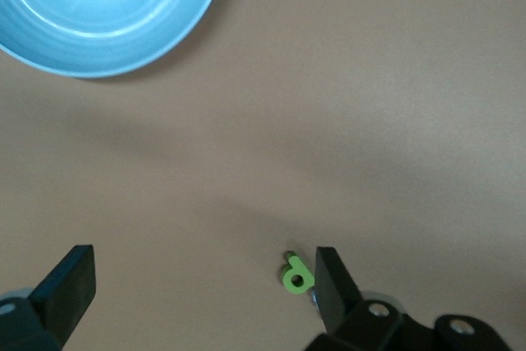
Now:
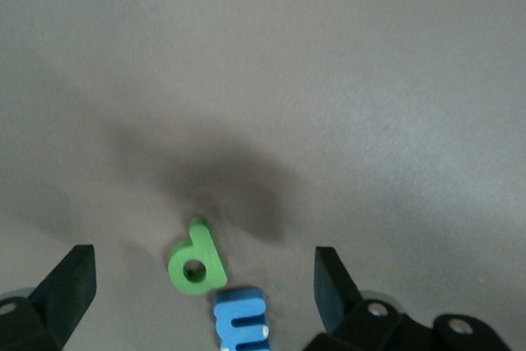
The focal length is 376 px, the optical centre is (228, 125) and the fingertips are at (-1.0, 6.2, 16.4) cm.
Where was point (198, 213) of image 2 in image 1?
[289, 250]
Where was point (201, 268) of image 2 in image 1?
[299, 279]
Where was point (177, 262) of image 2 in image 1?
[287, 278]
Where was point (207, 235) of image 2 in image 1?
[298, 260]
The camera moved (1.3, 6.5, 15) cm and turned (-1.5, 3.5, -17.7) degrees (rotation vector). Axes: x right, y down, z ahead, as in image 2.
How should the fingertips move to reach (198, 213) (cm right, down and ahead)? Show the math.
Same point in image 1: (289, 250)
Lens distortion: small
With the camera's turn undone = (289, 250) rotated by (1.5, -3.5, 17.7) degrees = (227, 248)
Shift in y = 248 - 213 = 35 px
Pixels from centre = 248 - 125 = 123 px
Depth = (focal length * move down - pixels from centre * move ahead) / shift = (376 * 6.5 - 123 * 15) / 35 = (2444 - 1845) / 35 = 599 / 35 = 17.1 cm
Right of the camera = (x - centre x) * depth / focal length = (198 - 228) * 17.1 / 376 = -1.4 cm
Down from the camera = (y - centre y) * depth / focal length = (213 - 125) * 17.1 / 376 = 4.0 cm
Offset = (right, down, depth) - fingertips = (-1.4, 4.0, 17.1) - (-1.0, 6.2, 16.4) = (-0.4, -2.2, 0.7) cm
Between the fingers? no
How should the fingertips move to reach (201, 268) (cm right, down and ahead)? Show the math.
Same point in image 1: (299, 279)
Lens distortion: small
With the camera's turn undone = (299, 279) rotated by (1.5, -3.5, 17.7) degrees = (228, 277)
Shift in x = 228 - 201 = 27 px
Pixels from centre = 228 - 228 = 0 px
Depth = (focal length * move right - pixels from centre * move ahead) / shift = (376 * 1.3 - 0 * 15) / 27 = (488.8 - 0) / 27 = 488.8 / 27 = 18.1 cm
Right of the camera = (x - centre x) * depth / focal length = (201 - 228) * 18.1 / 376 = -1.3 cm
Down from the camera = (y - centre y) * depth / focal length = (268 - 125) * 18.1 / 376 = 6.9 cm
Offset = (right, down, depth) - fingertips = (-1.3, 6.9, 18.1) - (-1.0, 6.2, 16.4) = (-0.3, 0.7, 1.7) cm
Between the fingers? no
